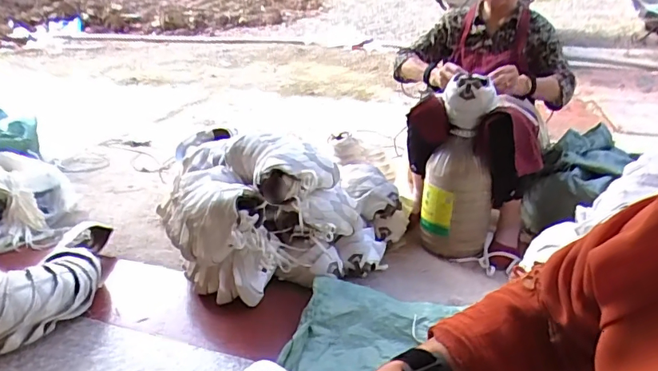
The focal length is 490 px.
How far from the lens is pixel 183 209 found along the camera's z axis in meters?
1.234

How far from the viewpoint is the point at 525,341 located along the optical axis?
14.81 inches

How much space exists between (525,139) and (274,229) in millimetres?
734

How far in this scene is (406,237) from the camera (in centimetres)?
155.9

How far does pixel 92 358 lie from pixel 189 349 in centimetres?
21.1

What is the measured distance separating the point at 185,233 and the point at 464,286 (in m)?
0.757

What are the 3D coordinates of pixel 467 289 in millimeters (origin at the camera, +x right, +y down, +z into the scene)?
(381, 284, 1333)

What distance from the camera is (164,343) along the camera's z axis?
1.103m

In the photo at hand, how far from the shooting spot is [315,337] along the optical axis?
3.577ft

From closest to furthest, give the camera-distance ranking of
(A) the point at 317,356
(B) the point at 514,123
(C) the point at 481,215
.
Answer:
(A) the point at 317,356 → (B) the point at 514,123 → (C) the point at 481,215

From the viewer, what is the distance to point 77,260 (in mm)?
1216

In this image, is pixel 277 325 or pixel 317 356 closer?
pixel 317 356

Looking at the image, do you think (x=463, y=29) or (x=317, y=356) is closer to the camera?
(x=317, y=356)

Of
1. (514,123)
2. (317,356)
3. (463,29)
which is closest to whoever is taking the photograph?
(317,356)

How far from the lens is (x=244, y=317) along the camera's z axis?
3.932 feet

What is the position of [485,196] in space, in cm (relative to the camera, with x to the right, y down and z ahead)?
(46.9, 3.2, 145.1)

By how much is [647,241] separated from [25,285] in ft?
3.945

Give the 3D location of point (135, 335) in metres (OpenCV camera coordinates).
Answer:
(-0.453, 0.350, 1.136)

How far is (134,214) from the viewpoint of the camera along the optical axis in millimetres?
1750

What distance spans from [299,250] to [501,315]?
934 mm

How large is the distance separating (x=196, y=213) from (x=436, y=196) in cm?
70.0

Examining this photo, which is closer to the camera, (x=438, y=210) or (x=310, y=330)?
(x=310, y=330)

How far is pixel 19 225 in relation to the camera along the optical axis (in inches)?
59.15
